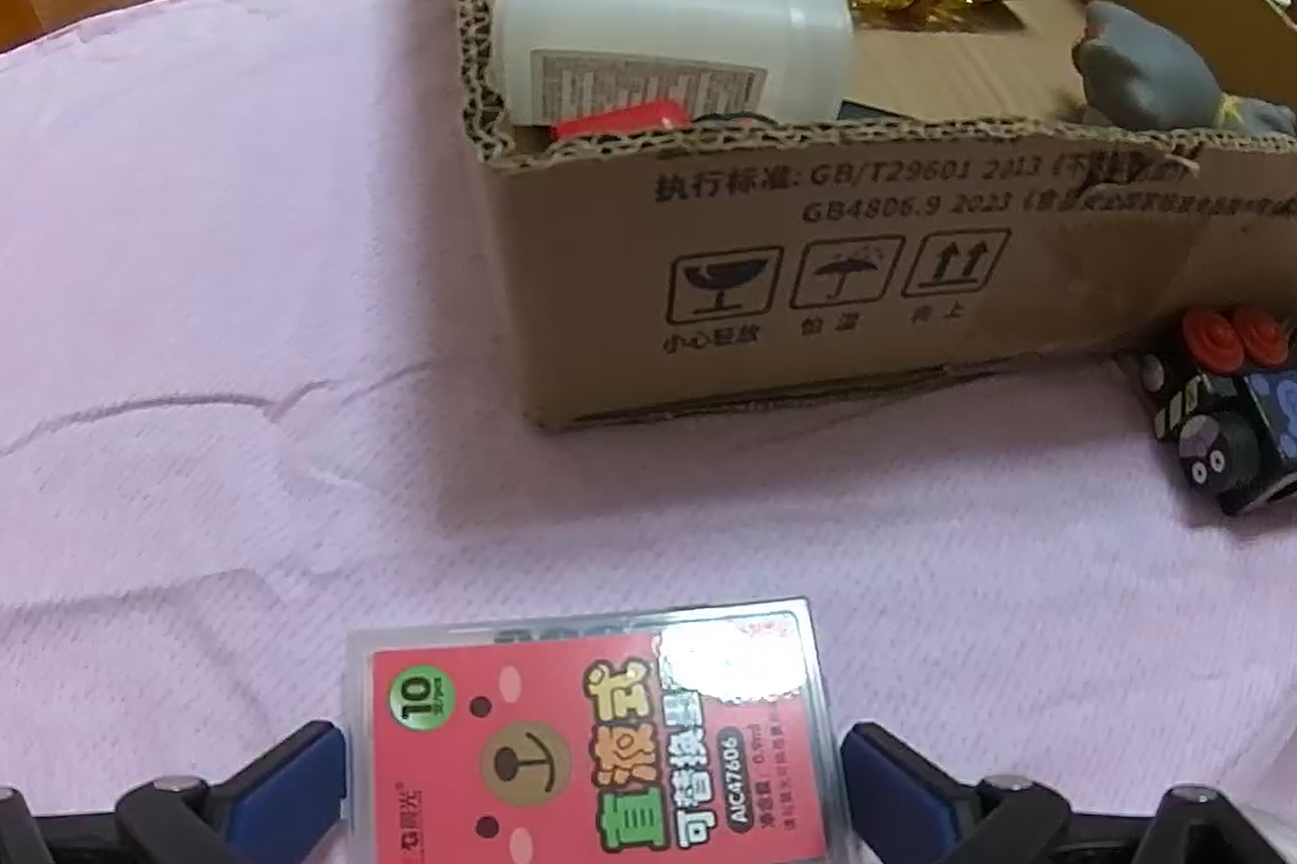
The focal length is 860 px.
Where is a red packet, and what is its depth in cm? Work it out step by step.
Position in the image: (627, 763)
Opposite edges: (350, 787), (834, 751)
Size in pixels = √((834 - 350)² + (787 - 751)²) = 485 px
Actual size ≈ 8.2 cm
Distance = focal length · actual size / size in pixels = 860 · 8.2 / 485 = 14.5 cm
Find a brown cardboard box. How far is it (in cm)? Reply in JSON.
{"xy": [960, 233], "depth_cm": 14.3}
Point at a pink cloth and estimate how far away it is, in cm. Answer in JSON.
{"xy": [179, 415], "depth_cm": 18.7}
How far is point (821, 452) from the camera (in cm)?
18.3
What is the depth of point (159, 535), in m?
0.173
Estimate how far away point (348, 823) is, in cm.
13.4
